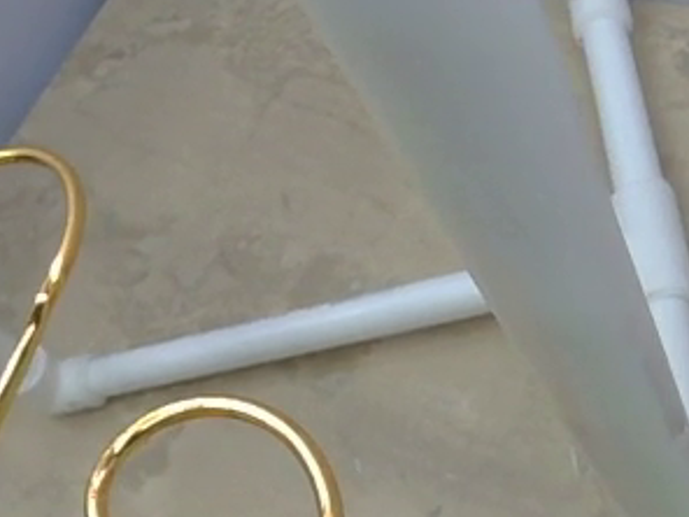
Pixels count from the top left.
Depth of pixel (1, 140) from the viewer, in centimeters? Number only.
82.1
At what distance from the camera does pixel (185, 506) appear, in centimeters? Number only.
56.0
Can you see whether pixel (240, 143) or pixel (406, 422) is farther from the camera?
pixel (240, 143)
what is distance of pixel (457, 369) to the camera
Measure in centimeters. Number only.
53.6
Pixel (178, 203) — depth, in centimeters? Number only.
68.7
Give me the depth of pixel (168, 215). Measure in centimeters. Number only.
68.6
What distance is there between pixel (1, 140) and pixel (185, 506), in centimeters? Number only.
39.7
